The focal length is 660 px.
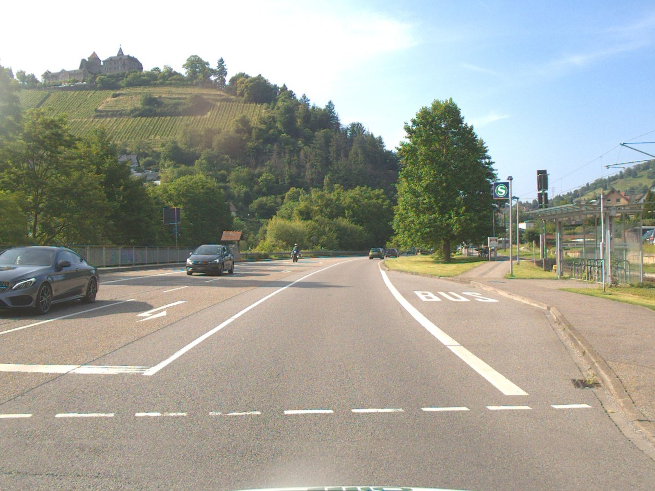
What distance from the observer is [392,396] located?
6.96 meters

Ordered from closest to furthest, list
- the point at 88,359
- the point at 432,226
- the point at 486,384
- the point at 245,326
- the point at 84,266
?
1. the point at 486,384
2. the point at 88,359
3. the point at 245,326
4. the point at 84,266
5. the point at 432,226

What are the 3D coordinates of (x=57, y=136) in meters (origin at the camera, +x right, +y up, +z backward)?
(-17.61, 6.75, -43.00)

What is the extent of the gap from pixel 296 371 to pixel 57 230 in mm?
44977

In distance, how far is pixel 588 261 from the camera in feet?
89.8

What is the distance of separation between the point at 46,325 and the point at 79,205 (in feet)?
107

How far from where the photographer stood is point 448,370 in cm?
832

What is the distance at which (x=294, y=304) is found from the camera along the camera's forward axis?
709 inches

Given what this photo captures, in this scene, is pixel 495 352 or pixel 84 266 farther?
pixel 84 266

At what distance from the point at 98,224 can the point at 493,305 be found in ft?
112

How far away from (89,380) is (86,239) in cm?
3731

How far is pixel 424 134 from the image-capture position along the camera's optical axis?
62652 mm

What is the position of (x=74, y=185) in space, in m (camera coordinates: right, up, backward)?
(-16.02, 3.59, -41.82)

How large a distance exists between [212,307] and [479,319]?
660cm

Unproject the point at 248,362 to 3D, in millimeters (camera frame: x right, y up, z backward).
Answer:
(-1048, -1484, -8803)

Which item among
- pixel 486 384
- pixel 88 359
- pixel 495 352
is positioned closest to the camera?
pixel 486 384

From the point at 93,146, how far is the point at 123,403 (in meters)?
54.1

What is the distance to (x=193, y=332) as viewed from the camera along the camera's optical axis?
38.5ft

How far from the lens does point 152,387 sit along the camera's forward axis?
282 inches

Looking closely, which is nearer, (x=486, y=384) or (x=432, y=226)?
(x=486, y=384)

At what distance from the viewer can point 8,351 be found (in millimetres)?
9552

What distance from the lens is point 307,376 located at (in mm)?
7872

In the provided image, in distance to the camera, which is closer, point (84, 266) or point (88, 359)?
point (88, 359)
